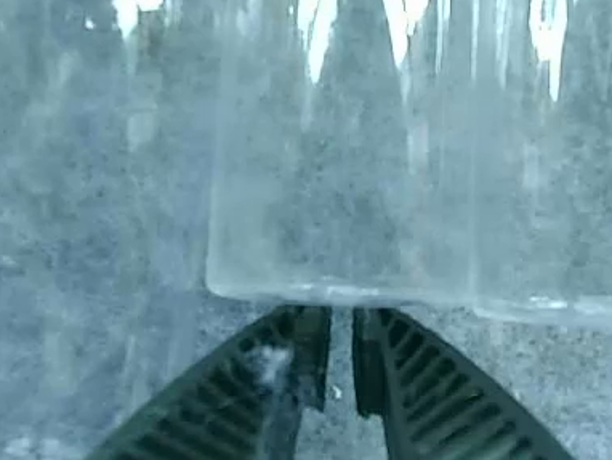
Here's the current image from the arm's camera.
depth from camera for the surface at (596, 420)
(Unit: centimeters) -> 13.2 centimeters
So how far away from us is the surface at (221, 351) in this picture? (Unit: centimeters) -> 11.9 centimeters
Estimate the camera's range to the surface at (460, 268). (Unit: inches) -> 5.4 inches
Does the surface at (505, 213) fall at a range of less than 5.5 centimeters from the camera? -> No
